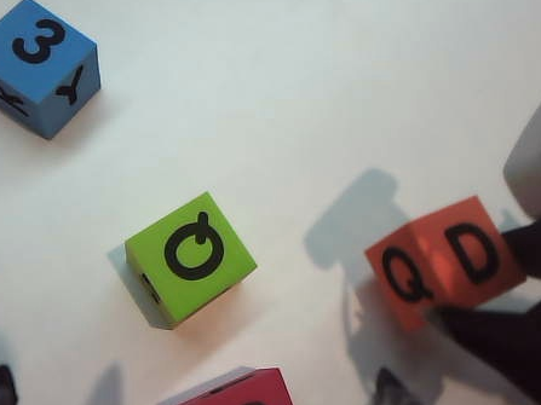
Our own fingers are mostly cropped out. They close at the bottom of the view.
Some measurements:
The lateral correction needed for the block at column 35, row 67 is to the left.
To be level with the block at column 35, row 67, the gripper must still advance 22.9 centimeters.
